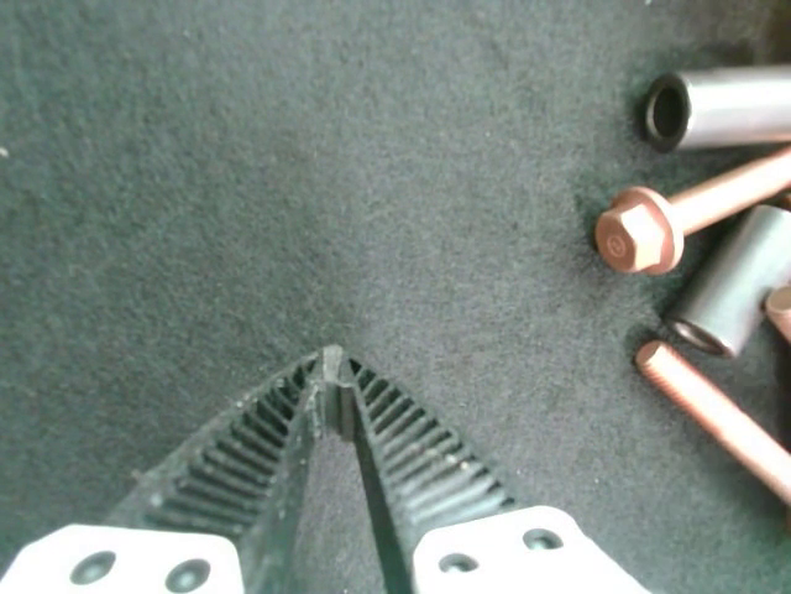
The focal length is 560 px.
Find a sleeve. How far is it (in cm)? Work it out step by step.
Pixel: (717, 110)
Edge pixels: (715, 70), (720, 146)
Size in the image = √((720 - 715)² + (146 - 70)²) = 76 px
Actual size ≈ 1.7 cm
Distance = focal length · actual size / size in the image = 560 · 1.7 / 76 = 12.5 cm
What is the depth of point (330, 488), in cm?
12.9
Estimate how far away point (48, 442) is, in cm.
12.0
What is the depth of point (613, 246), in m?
0.128
